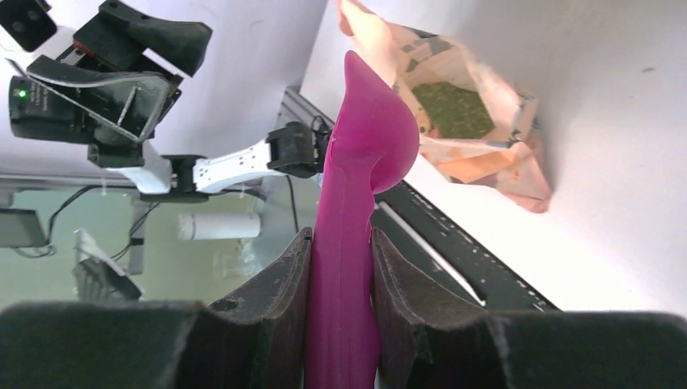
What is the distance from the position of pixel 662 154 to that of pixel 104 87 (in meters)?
0.497

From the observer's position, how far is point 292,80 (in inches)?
35.28

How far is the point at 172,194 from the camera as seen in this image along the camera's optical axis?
0.673 meters

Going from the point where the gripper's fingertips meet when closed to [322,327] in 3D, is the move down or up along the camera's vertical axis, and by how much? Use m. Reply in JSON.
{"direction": "down", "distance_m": 0.023}

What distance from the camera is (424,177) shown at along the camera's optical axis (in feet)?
1.734

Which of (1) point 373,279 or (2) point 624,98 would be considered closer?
(1) point 373,279

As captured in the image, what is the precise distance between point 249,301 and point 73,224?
92.9 centimetres

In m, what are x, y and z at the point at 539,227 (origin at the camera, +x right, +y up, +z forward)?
(0.219, -0.037, 0.392)

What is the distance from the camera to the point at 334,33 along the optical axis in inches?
28.84

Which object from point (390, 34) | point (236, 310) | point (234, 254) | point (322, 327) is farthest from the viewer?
point (234, 254)

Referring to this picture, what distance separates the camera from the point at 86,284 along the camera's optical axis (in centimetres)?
75.6

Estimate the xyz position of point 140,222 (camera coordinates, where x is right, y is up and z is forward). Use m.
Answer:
(-0.497, -0.067, 0.837)

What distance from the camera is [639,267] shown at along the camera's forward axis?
32.1 centimetres

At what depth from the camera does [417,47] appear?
26.5cm

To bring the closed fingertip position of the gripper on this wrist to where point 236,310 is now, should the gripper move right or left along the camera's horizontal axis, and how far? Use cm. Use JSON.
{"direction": "left", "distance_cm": 2.0}

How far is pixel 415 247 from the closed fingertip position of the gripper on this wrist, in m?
0.403

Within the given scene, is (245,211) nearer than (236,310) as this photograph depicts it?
No

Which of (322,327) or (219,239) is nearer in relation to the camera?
(322,327)

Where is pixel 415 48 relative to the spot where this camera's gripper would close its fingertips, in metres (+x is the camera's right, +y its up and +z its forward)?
(0.054, 0.128, 0.114)

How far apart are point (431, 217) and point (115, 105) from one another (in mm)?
406

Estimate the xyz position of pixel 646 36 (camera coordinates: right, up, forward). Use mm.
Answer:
(279, 147, 322)

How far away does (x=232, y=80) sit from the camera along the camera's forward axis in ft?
2.687

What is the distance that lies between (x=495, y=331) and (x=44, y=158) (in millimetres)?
918

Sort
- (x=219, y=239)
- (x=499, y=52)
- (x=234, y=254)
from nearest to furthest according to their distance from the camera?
(x=499, y=52) < (x=219, y=239) < (x=234, y=254)

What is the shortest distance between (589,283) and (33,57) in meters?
0.582

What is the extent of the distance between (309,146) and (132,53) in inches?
11.76

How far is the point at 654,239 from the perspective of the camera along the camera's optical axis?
1.025 ft
